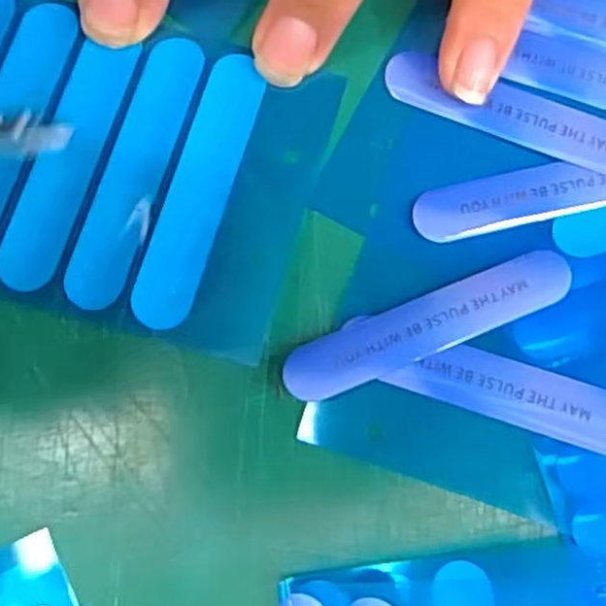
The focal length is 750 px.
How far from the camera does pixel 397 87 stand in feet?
0.450

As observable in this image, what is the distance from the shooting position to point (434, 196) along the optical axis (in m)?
0.133

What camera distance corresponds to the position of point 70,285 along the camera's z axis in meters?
0.135

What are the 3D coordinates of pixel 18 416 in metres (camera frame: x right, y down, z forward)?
(-0.048, 0.019, 0.138)

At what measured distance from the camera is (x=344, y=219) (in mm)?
136

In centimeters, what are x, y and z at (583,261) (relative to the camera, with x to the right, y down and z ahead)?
(4.9, -0.7, 12.7)

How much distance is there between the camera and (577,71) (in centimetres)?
13.2

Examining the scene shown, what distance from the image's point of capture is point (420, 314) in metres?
0.127

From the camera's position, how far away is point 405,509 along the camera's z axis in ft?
0.421

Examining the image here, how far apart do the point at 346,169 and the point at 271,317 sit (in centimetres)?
3.0

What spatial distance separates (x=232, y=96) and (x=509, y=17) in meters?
0.051

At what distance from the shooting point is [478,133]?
0.441 ft

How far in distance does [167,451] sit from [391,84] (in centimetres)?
7.7

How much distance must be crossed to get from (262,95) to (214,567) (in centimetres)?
8.3

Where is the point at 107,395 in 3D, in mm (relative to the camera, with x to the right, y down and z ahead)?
(-33, 16, 137)

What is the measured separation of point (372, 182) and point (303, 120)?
1.7 cm

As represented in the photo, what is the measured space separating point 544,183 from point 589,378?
36mm

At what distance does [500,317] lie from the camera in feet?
0.411
